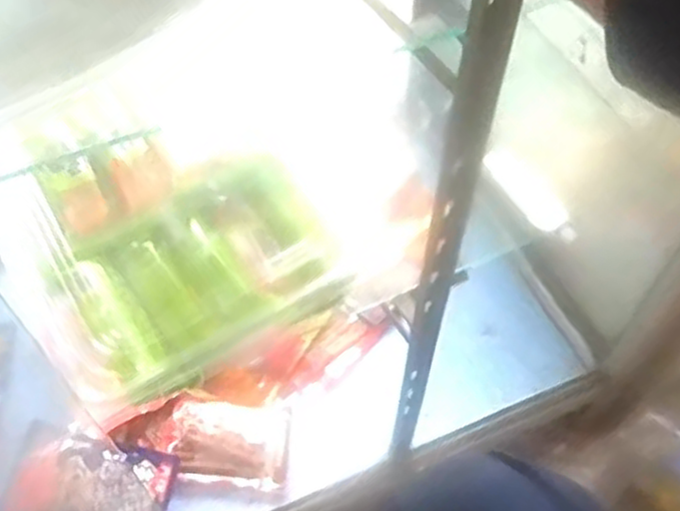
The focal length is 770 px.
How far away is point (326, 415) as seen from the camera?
0.890 metres

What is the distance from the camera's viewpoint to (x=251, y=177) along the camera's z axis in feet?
2.118

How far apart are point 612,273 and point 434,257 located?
1.228 ft

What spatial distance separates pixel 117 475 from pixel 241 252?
0.363 metres

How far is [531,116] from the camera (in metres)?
0.791

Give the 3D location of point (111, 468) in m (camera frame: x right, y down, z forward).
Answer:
(-0.248, 0.231, 0.828)

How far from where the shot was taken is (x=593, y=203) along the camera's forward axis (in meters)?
0.799

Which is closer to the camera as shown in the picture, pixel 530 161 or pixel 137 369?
pixel 137 369

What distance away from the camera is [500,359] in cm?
93.8

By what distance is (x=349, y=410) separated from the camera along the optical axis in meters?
0.894

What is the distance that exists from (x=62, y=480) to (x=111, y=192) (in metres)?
0.387

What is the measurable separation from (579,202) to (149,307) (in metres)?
0.463

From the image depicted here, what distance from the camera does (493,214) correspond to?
86.9 centimetres

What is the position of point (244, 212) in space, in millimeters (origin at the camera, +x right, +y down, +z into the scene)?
(-78, -35, 625)

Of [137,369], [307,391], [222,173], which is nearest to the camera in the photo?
[137,369]

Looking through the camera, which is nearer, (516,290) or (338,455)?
(338,455)

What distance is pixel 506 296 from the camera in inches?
37.92

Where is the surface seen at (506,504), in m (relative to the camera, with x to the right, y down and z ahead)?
(0.118, 0.177, 0.555)

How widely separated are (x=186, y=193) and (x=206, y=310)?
9.5 centimetres

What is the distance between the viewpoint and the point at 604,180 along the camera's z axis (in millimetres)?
788

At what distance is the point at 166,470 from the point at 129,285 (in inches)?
12.31

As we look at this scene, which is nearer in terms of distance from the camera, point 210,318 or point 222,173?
point 210,318

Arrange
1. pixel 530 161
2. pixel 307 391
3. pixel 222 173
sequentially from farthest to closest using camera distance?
1. pixel 307 391
2. pixel 530 161
3. pixel 222 173
